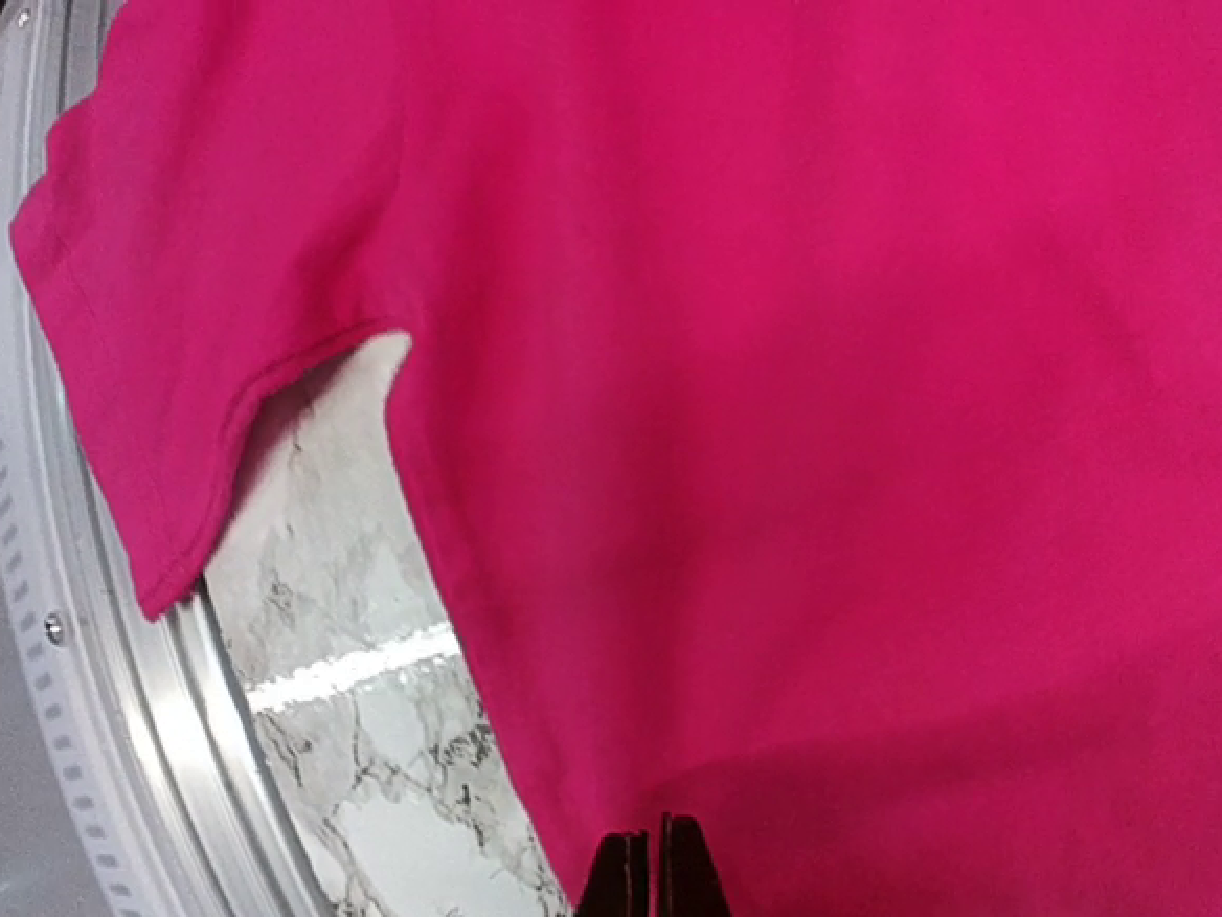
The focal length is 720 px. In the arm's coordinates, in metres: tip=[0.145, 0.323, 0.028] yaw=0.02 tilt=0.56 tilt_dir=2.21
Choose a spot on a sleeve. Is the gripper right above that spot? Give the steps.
Sleeve: at (208, 235)
Spot straight below the gripper: (661, 820)
Error right in the picture ≈ -0.104 m
Error up in the picture ≈ 0.112 m
Picture right, in the arm's axes = (cos(yaw), sin(yaw)) = (cos(0.02), sin(0.02)) = (1.000, 0.020)
Picture up, in the arm's axes = (-sin(yaw), cos(yaw)) = (-0.020, 1.000)
Move = error right · picture right + error up · picture up = -0.104 · (1.000, 0.020) + 0.112 · (-0.020, 1.000) = (-0.106, 0.110) m
New position = tip + move = (0.145, 0.323) + (-0.106, 0.110) = (0.039, 0.433) m
Length of the move = √((-0.106)² + 0.110²) = 0.153 m
Lined up (within 0.02 m)? 0.153 ≥ 0.02, so no
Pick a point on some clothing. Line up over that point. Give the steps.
Clothing: at (850, 398)
Spot straight below the gripper: (661, 820)
Error right in the picture ≈ 0.028 m
Error up in the picture ≈ 0.065 m
Picture right, in the arm's axes = (cos(yaw), sin(yaw)) = (cos(0.02), sin(0.02)) = (1.000, 0.020)
Picture up, in the arm's axes = (-sin(yaw), cos(yaw)) = (-0.020, 1.000)
Move = error right · picture right + error up · picture up = 0.028 · (1.000, 0.020) + 0.065 · (-0.020, 1.000) = (0.027, 0.066) m
New position = tip + move = (0.145, 0.323) + (0.027, 0.066) = (0.172, 0.389) m
Length of the move = √(0.027² + 0.066²) = 0.071 m
Lined up before moving (within 0.02 m)? 0.071 ≥ 0.02, so no
